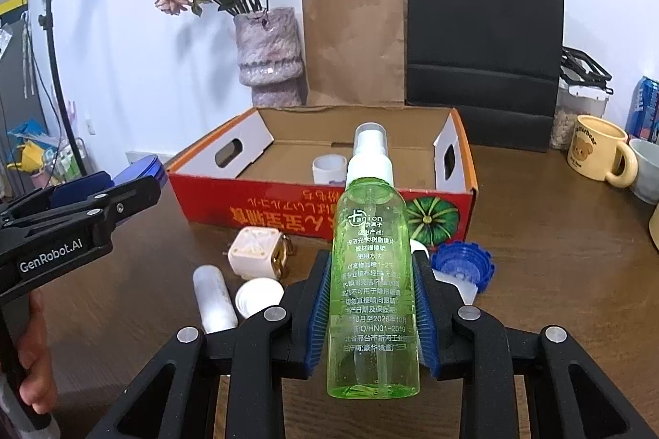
- Is the green spray bottle under 1.6 centimeters across? Yes or no?
- No.
- To end up at the green spray bottle, does the red cardboard box at pixel (270, 172) have to move farther from the camera or closer to it?
- Closer.
- To reach the green spray bottle, which way would the red cardboard box at pixel (270, 172) need to slide across the image, right or left?
- Right.
- If the robot picked up the blue ridged cap at pixel (462, 261), would it need to carry it left or right to reach the red cardboard box at pixel (270, 172)?
- Left.
- Which way, closer to the camera or farther from it, must the blue ridged cap at pixel (462, 261) be carried to arrive at the green spray bottle?
- Closer.
